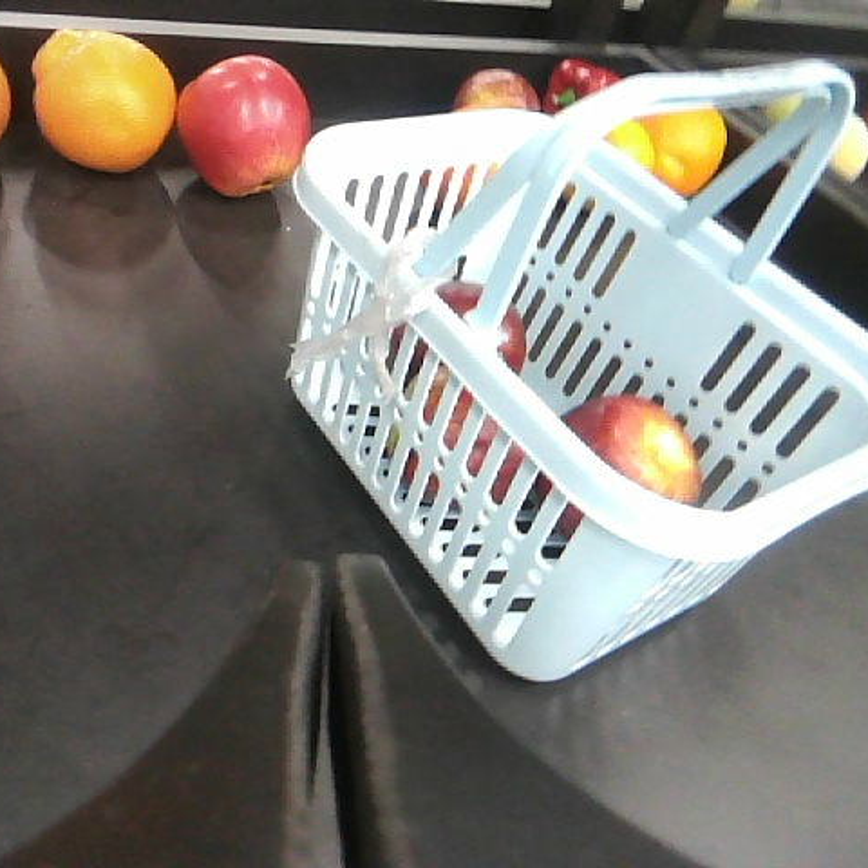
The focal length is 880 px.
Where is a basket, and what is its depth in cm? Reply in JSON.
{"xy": [637, 297], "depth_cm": 49.2}
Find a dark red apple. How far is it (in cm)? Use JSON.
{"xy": [637, 438], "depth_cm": 43.9}
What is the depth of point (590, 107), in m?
0.30
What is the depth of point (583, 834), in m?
0.06
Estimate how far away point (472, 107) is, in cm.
75.0
